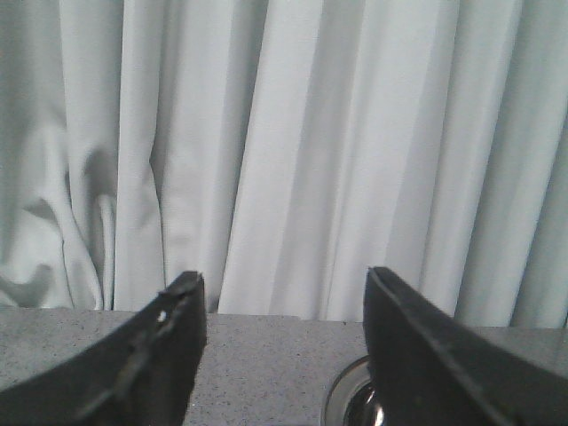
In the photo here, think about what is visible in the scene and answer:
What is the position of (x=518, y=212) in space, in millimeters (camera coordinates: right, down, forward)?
(384, 28, 725)

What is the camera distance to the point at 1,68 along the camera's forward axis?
54.8 centimetres

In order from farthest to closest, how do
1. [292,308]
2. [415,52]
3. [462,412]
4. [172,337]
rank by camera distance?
[292,308]
[415,52]
[172,337]
[462,412]

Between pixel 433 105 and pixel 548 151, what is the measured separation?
0.707ft

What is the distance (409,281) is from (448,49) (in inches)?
14.11

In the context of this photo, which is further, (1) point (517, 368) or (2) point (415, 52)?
(2) point (415, 52)

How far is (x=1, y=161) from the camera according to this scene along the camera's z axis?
578 mm

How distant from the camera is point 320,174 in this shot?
0.655 meters

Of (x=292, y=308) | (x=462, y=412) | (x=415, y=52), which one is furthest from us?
(x=292, y=308)

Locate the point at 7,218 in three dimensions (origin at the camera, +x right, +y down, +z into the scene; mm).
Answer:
(-378, 32, 603)

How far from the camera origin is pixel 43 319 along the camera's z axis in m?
0.604

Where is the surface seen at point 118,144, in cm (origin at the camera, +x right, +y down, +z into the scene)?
(-22.7, -7.0, 59.9)

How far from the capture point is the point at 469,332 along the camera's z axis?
0.264ft

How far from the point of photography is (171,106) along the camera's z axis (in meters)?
0.625

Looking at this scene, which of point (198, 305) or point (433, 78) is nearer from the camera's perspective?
point (198, 305)

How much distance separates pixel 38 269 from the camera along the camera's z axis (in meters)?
0.611

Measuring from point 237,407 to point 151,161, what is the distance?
344 millimetres

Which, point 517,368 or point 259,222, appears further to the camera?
point 259,222

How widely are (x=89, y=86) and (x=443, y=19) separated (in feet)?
1.555

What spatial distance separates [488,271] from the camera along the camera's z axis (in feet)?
2.503

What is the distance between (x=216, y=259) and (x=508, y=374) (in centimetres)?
61.7

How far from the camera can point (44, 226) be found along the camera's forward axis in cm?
62.3

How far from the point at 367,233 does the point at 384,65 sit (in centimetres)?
25.0
